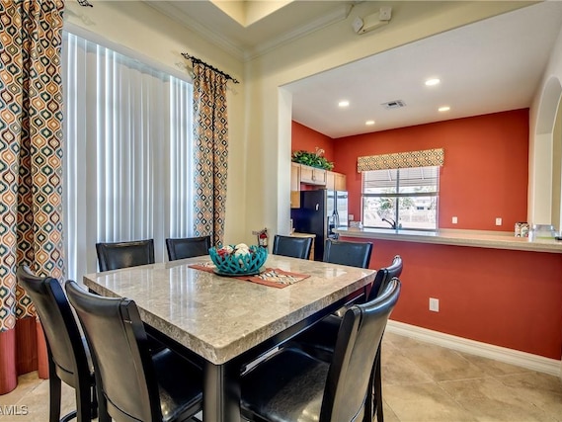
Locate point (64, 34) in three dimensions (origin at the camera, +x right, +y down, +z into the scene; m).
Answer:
(-1.71, -1.40, 2.17)

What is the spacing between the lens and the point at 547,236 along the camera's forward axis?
234cm

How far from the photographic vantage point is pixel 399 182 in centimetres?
575

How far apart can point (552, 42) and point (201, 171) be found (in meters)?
3.57

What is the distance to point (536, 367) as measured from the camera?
7.44 feet

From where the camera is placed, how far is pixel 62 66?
214 centimetres

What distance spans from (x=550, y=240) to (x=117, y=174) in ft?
11.9

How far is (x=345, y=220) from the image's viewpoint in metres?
4.84

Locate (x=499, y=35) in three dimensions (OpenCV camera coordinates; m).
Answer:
(1.91, -1.54, 2.49)

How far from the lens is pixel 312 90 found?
3.67 meters

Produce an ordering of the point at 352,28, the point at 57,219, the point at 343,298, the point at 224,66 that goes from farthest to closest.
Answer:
the point at 224,66
the point at 352,28
the point at 57,219
the point at 343,298

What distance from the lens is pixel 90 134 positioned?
7.61 feet

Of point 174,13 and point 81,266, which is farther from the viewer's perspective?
point 174,13

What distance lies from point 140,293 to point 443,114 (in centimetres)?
529

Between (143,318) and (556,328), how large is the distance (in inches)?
116

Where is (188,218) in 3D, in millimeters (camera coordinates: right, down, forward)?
(-1040, 88, 3090)

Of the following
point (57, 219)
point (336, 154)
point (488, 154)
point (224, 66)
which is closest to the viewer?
point (57, 219)

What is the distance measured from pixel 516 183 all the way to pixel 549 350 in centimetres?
322

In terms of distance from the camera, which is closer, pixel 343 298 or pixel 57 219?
pixel 343 298

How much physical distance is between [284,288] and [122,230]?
1910mm

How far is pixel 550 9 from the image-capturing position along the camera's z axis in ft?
7.13

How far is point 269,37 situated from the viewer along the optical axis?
320 cm

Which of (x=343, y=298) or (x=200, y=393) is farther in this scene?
(x=343, y=298)
